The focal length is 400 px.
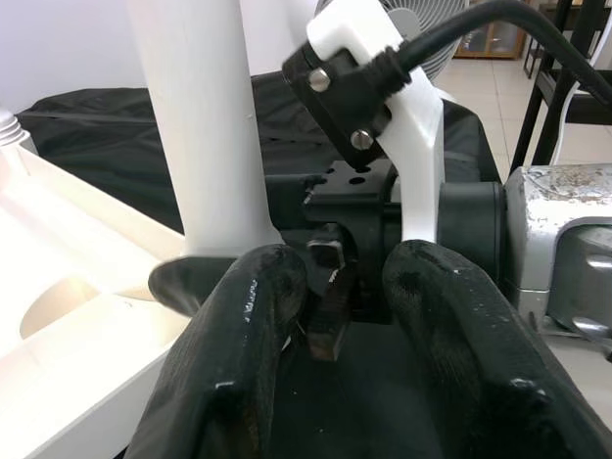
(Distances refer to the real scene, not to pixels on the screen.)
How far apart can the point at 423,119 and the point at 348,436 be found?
14.6cm

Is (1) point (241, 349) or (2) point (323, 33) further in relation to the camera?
(2) point (323, 33)

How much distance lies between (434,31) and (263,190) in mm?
84

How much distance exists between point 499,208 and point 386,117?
49 mm

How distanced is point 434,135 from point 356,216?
0.035 meters

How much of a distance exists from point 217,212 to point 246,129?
0.105ft

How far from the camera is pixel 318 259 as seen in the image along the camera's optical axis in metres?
0.136

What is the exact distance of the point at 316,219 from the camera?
0.461 feet

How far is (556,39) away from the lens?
0.125 metres

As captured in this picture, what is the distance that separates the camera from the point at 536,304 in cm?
12.5

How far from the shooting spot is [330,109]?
11.5 cm

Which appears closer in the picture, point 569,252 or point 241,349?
point 241,349

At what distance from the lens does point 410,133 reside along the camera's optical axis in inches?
4.58

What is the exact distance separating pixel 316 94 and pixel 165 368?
3.28 inches

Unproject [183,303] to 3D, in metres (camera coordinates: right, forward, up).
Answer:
(-0.045, 0.148, -0.028)

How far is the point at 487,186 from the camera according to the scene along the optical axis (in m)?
0.136

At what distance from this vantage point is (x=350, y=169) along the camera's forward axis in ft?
0.491

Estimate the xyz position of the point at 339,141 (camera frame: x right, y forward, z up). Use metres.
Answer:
(0.011, 0.127, 0.028)

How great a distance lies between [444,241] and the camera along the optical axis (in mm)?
129

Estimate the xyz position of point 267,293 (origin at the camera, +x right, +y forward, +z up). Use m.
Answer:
(-0.007, 0.075, -0.012)
